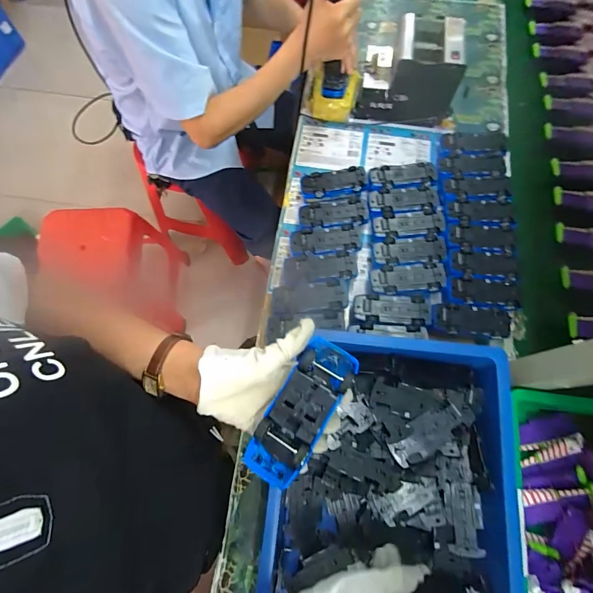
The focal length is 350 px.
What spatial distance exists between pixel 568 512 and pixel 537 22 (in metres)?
1.057

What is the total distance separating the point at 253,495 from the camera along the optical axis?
1.788 ft

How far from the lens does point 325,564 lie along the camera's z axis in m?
0.488

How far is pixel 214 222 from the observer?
4.369 ft

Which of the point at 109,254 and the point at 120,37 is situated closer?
the point at 120,37

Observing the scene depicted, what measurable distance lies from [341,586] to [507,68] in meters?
1.091

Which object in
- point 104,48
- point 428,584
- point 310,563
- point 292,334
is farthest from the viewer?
point 104,48

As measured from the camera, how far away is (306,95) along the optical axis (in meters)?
0.815

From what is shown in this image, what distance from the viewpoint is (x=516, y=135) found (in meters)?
0.776

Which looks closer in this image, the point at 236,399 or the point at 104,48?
the point at 236,399

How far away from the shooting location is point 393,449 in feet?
1.658

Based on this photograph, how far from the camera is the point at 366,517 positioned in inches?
19.71

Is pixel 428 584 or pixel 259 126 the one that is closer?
pixel 428 584

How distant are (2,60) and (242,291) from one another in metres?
1.772

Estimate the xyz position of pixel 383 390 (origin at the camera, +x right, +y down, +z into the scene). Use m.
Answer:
(0.126, 0.137, 0.510)

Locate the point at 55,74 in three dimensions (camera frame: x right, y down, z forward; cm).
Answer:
(-128.8, -118.6, 188.3)

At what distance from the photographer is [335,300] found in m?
0.604

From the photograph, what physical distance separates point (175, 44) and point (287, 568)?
841mm

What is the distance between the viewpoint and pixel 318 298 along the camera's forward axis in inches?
24.03

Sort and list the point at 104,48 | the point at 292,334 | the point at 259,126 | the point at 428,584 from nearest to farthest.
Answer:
the point at 292,334
the point at 428,584
the point at 104,48
the point at 259,126

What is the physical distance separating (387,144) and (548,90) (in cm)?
38.3

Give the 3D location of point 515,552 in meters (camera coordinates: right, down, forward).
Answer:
(0.287, 0.335, 0.463)

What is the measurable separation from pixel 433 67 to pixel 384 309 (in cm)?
47.0
